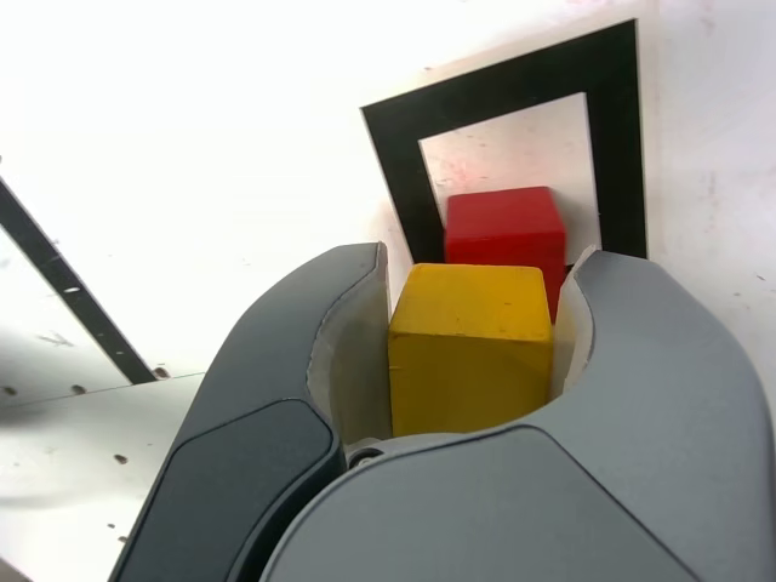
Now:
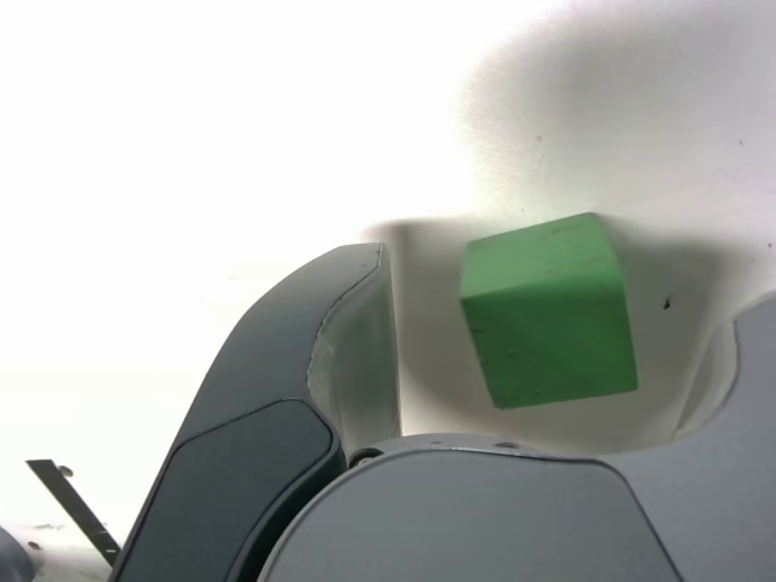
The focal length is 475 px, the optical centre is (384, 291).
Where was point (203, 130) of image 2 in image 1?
out of view
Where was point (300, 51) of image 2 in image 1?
out of view
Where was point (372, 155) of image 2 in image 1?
out of view
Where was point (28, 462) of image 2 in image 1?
out of view
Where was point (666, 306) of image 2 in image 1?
out of view
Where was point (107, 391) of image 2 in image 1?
out of view
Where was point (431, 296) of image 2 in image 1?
out of view
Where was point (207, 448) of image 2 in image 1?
on the gripper
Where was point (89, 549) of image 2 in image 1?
[45, 295]
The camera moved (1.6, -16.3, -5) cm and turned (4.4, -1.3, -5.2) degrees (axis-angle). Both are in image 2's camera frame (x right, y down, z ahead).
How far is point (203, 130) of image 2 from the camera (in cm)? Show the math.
In image 1: out of view, so can't triangulate
Depth by eye ≈ 15.7 cm
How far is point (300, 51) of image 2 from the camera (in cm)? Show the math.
In image 1: out of view, so can't triangulate
Depth by eye ≈ 13.9 cm
